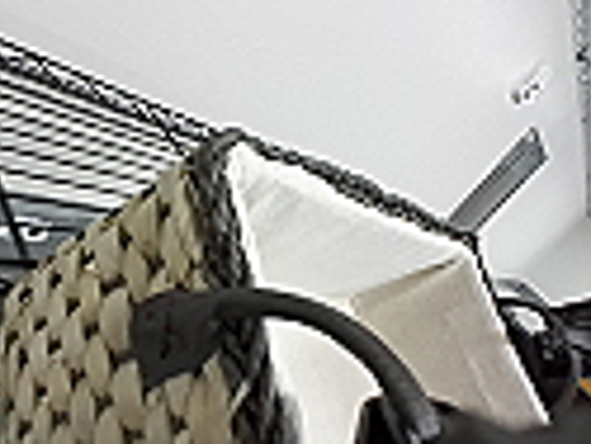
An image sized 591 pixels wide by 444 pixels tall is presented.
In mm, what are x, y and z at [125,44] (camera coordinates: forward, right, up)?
(605, -233, 245)

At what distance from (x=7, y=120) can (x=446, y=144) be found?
1108 mm

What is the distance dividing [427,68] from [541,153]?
3.658ft

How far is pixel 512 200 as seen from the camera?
6.746 feet

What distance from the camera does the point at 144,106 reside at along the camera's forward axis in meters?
0.677

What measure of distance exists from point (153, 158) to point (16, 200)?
20.7 centimetres

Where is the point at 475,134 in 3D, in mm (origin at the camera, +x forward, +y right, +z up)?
(1345, 582, 283)

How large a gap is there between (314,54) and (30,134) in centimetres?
47.5

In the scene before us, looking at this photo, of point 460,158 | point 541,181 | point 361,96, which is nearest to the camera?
point 361,96

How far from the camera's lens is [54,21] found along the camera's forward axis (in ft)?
1.773

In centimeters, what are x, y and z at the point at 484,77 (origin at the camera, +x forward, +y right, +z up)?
(114.4, 52.0, 39.6)

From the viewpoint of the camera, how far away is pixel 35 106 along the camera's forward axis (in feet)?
1.924

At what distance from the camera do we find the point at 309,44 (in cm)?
76.6

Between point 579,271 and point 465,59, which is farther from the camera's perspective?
point 579,271

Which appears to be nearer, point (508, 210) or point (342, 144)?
point (342, 144)

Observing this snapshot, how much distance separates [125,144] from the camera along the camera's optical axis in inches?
27.50

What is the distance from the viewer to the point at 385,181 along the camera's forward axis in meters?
1.247

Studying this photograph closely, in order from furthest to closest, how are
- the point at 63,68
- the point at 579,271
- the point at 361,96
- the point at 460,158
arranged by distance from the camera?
1. the point at 579,271
2. the point at 460,158
3. the point at 361,96
4. the point at 63,68

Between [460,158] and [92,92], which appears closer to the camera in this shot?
[92,92]

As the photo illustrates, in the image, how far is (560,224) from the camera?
3.122 m

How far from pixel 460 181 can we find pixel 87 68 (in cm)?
130.4

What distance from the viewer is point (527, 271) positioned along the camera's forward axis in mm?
3602

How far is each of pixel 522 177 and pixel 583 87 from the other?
17.89 inches
